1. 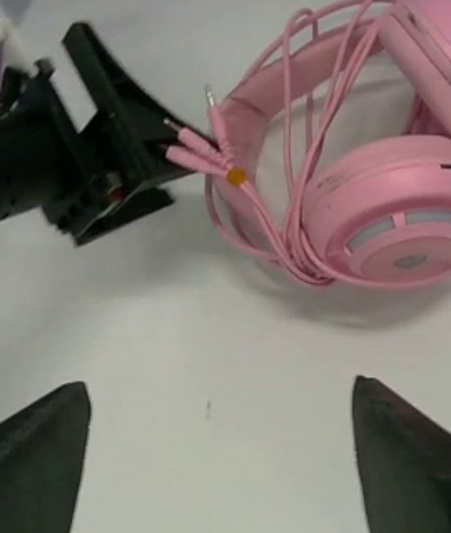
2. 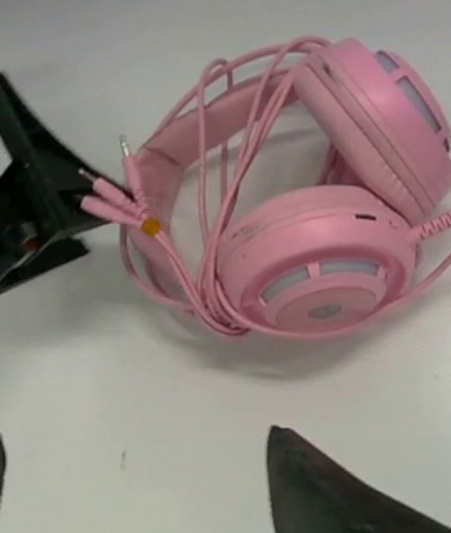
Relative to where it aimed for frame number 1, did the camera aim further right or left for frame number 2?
Right.
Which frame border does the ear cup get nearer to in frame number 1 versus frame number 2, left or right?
Right.
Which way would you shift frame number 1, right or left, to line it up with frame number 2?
Left.
